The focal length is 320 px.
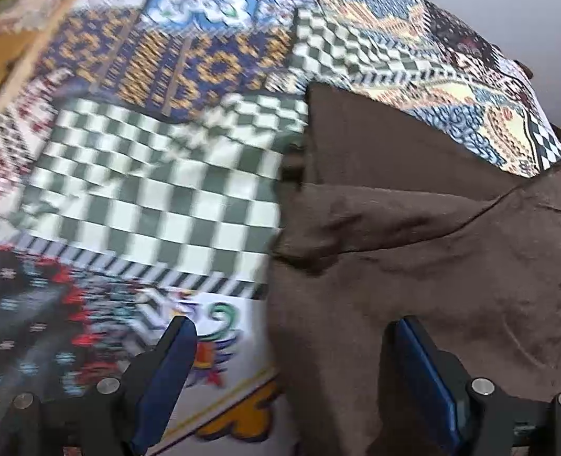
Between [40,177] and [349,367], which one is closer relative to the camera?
[349,367]

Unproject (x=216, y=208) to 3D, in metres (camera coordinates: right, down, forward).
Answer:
(-0.034, -0.011, 0.167)

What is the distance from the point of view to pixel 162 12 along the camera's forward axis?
0.947 feet

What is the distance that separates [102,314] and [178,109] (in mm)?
199

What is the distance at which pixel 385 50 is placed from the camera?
30.1 centimetres

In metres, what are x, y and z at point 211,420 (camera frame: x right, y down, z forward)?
(-0.028, 0.075, 0.109)

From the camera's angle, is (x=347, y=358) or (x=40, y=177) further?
(x=40, y=177)

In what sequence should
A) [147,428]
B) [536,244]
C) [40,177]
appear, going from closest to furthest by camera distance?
[147,428]
[536,244]
[40,177]

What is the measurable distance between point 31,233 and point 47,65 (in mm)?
196

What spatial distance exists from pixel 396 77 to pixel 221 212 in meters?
0.217

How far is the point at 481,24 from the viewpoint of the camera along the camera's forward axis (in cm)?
101.7

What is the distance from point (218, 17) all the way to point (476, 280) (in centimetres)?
34.5

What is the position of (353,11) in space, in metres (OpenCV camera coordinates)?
(0.096, -0.299, 0.363)

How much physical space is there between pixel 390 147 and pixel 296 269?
82 millimetres

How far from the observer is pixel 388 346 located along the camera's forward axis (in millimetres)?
111

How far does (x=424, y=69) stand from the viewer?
0.264 m

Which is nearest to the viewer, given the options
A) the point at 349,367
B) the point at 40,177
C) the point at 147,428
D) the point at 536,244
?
the point at 147,428

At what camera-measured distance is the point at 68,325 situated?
126 mm

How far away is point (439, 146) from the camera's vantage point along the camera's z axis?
0.163 meters

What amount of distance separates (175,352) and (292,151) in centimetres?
11.9

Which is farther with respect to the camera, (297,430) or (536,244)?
(536,244)

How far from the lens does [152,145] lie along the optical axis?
247 mm

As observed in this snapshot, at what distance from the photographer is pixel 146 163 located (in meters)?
0.241
